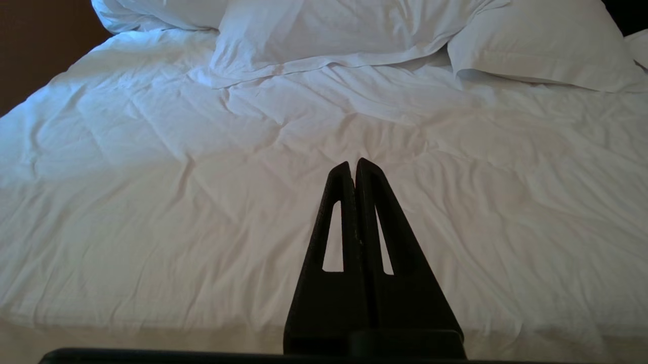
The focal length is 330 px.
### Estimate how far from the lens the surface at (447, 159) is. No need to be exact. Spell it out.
Sixty centimetres

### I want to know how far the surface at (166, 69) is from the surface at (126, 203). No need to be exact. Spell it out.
Fifty-one centimetres

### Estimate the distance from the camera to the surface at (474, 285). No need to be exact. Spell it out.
Forty-two centimetres

